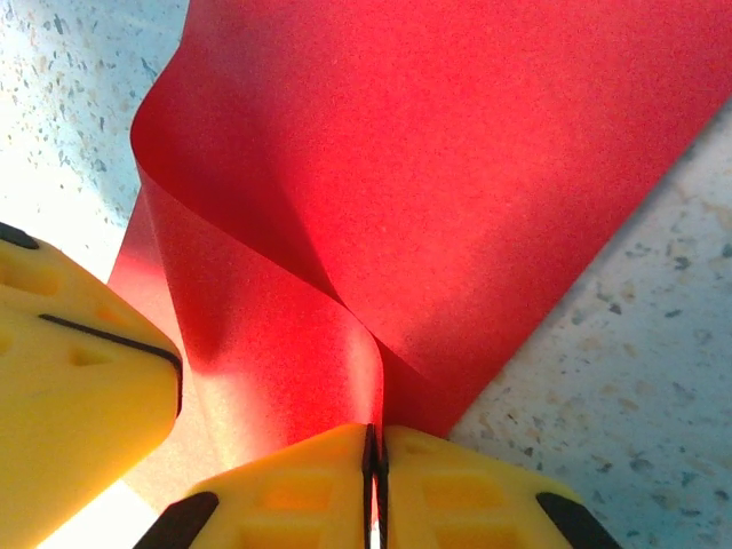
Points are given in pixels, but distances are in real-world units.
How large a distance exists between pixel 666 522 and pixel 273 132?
0.095 meters

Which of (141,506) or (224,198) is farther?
(141,506)

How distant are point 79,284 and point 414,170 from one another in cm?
6.2

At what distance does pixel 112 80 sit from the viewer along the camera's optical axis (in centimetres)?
11.5

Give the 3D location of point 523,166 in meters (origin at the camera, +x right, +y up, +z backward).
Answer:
(0.023, 0.017, -0.067)

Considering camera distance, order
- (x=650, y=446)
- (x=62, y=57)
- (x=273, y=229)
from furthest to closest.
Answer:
1. (x=62, y=57)
2. (x=273, y=229)
3. (x=650, y=446)

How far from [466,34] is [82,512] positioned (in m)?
0.232

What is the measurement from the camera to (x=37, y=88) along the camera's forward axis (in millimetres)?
134

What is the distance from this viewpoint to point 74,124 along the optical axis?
0.128 metres

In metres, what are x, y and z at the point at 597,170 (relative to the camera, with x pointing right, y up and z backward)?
(0.032, 0.015, -0.062)

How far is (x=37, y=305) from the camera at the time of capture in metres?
0.068

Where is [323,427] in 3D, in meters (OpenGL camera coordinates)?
(-0.010, -0.032, -0.097)

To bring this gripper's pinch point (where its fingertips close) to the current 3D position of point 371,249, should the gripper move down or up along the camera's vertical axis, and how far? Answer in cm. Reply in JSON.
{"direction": "up", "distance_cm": 4.0}

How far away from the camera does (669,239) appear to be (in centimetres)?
6.0

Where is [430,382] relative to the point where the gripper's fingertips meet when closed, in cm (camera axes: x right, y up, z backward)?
(1.0, 1.6, 1.1)

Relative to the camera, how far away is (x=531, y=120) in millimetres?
65

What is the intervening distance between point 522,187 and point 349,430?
0.173ft

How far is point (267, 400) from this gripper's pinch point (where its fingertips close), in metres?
0.027

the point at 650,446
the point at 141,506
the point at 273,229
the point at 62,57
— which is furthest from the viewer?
the point at 141,506

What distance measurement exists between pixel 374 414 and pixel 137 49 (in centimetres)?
10.2

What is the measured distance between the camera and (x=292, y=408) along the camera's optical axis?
0.099 m

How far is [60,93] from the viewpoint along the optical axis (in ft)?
0.422

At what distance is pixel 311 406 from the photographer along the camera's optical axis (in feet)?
0.318

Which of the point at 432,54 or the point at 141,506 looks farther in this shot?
the point at 141,506

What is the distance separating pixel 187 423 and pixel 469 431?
84mm

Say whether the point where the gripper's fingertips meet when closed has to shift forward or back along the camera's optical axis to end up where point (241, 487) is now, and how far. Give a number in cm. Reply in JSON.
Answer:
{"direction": "back", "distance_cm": 2.9}
